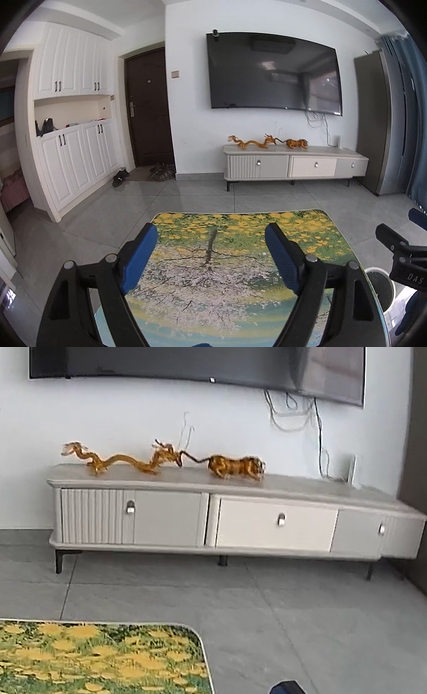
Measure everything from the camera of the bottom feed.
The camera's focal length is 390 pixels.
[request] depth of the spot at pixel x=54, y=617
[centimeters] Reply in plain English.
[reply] About 122 centimetres from the camera.
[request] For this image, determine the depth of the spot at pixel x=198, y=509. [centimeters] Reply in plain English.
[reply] It's roughly 155 centimetres from the lens.
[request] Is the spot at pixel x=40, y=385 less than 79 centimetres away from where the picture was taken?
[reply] no
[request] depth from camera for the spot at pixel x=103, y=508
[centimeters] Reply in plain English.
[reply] Roughly 146 centimetres.
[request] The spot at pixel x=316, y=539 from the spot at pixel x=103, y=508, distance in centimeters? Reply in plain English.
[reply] Estimated: 94 centimetres.
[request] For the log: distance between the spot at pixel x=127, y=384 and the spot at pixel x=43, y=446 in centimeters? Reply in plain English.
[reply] I'd say 47 centimetres.
